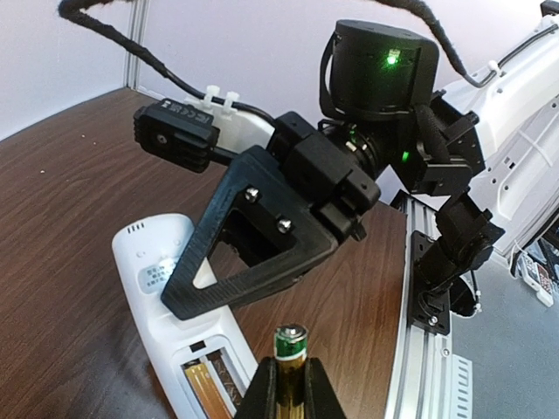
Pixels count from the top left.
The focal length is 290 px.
Measured in 3D, the distance from pixel (44,165) to pixel (387,330) is 539 millimeters.
Of pixel (497,215) and pixel (138,235), the shallower in depth is pixel (138,235).
From the lens, pixel (501,281) is about 471 millimeters away.
Relative to the camera, pixel (387,330) sits at a depth of 325 millimeters.
A string stretched from pixel (138,235) to pixel (501,281) would measure 618 millimeters.
Looking through the camera, pixel (72,353) is about 197 millimeters away.
Pixel (206,74) is at a depth of 580 millimeters.
